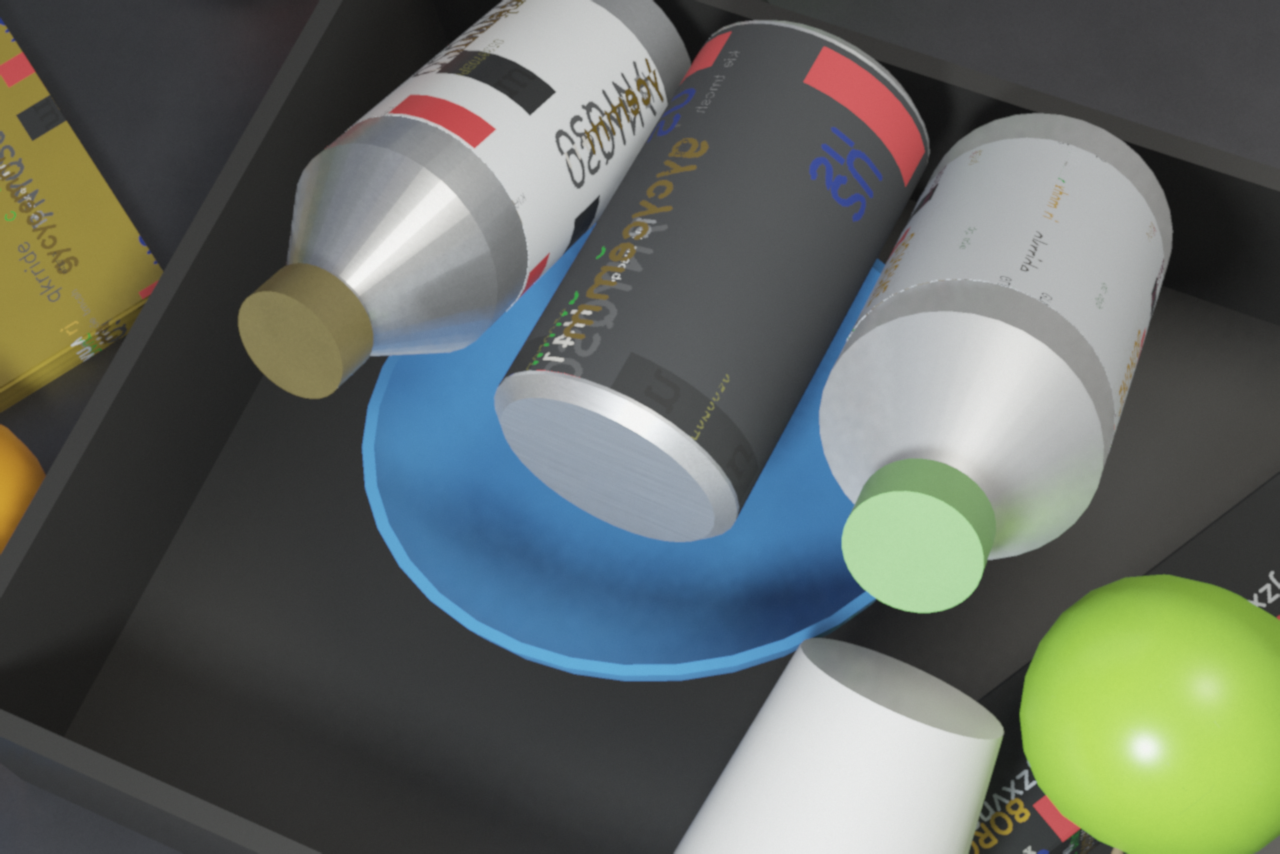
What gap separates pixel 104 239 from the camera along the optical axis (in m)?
0.742

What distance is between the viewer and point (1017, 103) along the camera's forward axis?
2.127 ft

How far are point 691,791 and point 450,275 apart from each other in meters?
0.157

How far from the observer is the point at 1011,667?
2.175 feet

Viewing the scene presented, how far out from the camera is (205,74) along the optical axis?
0.773m

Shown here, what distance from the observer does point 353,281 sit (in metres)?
0.591

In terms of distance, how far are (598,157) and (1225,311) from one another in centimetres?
18.7

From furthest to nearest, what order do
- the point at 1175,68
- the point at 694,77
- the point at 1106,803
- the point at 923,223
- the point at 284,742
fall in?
the point at 1175,68 > the point at 284,742 > the point at 694,77 > the point at 923,223 > the point at 1106,803

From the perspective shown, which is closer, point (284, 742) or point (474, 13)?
point (284, 742)

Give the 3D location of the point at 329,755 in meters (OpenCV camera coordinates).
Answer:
(-0.084, 0.089, 0.676)

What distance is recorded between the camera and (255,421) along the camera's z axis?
2.361 ft

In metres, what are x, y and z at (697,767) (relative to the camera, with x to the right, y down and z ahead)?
(0.015, 0.090, 0.662)

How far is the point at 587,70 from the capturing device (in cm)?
64.1

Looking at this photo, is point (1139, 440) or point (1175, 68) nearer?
point (1139, 440)

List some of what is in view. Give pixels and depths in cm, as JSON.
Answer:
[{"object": "can", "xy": [714, 281], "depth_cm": 58.9}]

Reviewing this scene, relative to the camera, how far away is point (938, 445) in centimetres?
52.4

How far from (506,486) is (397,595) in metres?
0.052

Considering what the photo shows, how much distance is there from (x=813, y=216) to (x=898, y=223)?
0.120 m
